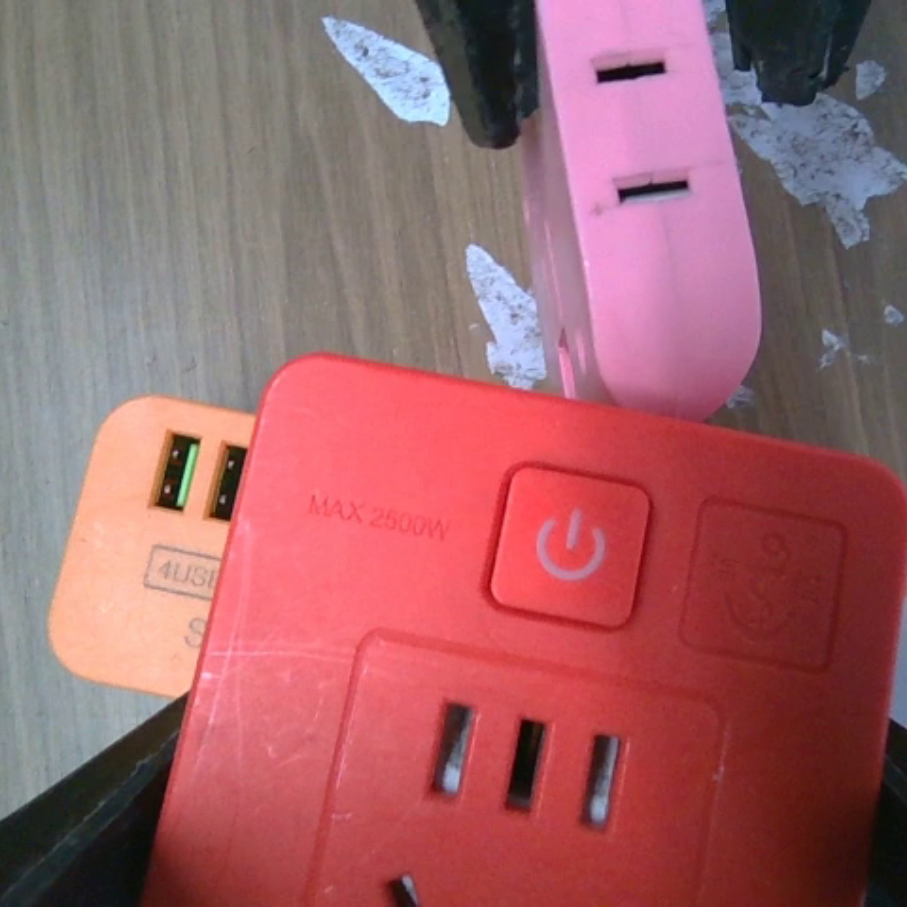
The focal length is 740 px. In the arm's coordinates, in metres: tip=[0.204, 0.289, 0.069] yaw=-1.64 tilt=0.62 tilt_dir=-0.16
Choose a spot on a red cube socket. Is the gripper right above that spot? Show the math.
Red cube socket: pixel (547, 650)
Where the gripper would land: (505, 710)
Gap right in the image ≈ 0.001 m
Gap up in the image ≈ 0.011 m
Image right, in the arm's axes = (cos(yaw), sin(yaw)) = (cos(-1.64), sin(-1.64)) = (-0.069, -0.998)
Image up, in the arm's axes = (-sin(yaw), cos(yaw)) = (0.998, -0.069)
Move = gap right × image right + gap up × image up = 0.001 × (-0.069, -0.998) + 0.011 × (0.998, -0.069) = (0.011, -0.002) m
Target = tip + move = (0.204, 0.289) + (0.011, -0.002) = (0.215, 0.287) m
Length of the move = √(0.011² + (-0.002)²) = 0.011 m
Lined up (within 0.02 m)? 0.011 < 0.02, so yes
